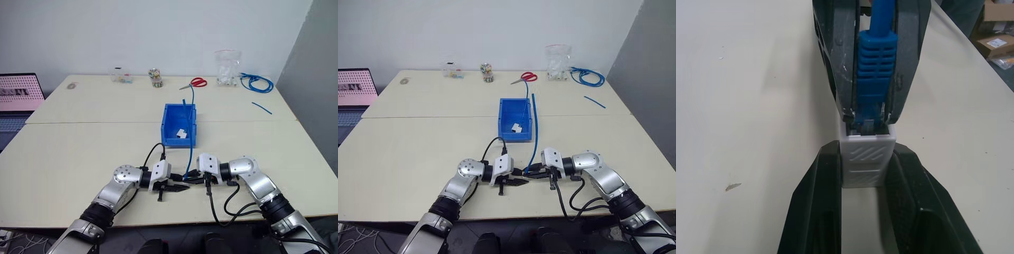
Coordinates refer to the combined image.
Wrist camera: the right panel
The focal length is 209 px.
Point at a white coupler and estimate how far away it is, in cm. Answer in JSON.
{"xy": [867, 169], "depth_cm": 8.5}
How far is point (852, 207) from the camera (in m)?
0.090
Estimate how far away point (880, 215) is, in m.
0.089
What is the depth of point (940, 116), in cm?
12.6
